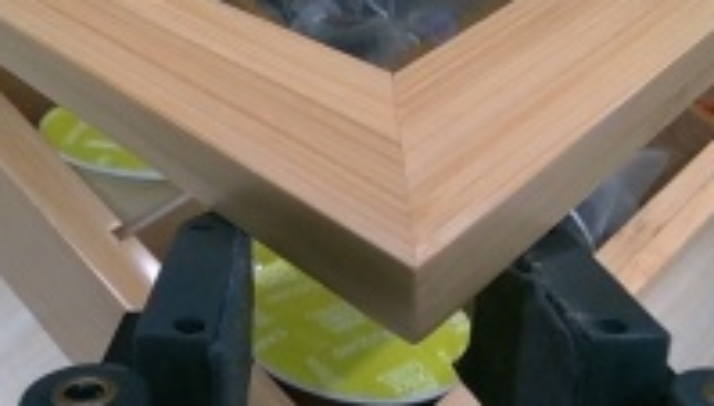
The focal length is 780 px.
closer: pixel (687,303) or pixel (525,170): Pixel (525,170).
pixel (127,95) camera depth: 95 mm.
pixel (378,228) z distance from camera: 79 mm.
